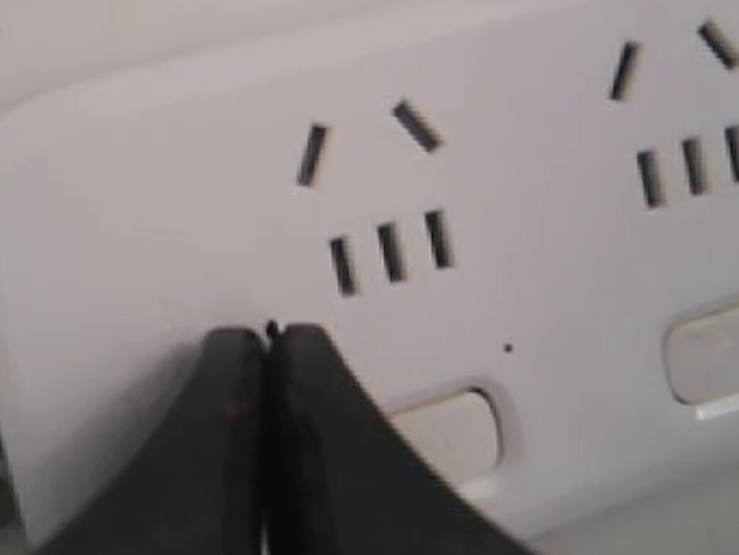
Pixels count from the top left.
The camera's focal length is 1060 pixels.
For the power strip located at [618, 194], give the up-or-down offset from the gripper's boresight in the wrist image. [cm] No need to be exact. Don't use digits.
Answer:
up two centimetres
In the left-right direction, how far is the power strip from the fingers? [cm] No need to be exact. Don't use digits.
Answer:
right five centimetres
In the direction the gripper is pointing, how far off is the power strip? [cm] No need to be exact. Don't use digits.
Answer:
three centimetres
